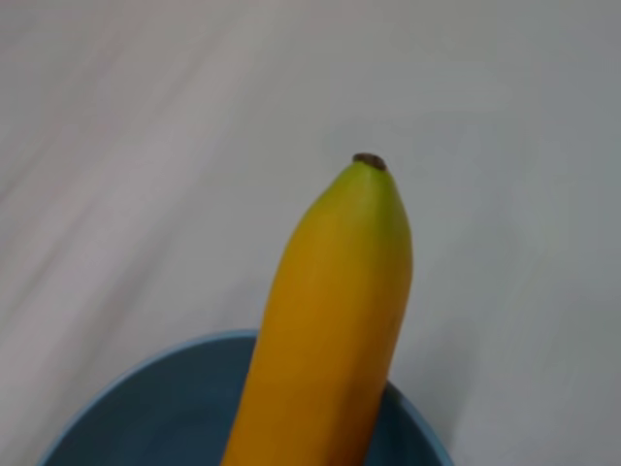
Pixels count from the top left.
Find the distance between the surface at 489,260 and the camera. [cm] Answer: The camera is 26.2 centimeters from the surface at 489,260.
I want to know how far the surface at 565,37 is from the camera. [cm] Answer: Somewhere near 31.8 centimeters.
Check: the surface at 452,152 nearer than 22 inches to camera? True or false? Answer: True
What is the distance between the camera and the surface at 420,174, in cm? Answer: Looks like 29.5 centimeters.
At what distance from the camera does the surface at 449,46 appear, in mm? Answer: Its depth is about 336 millimeters.
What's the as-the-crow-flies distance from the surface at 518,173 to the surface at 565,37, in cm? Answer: Close to 9.2 centimeters.
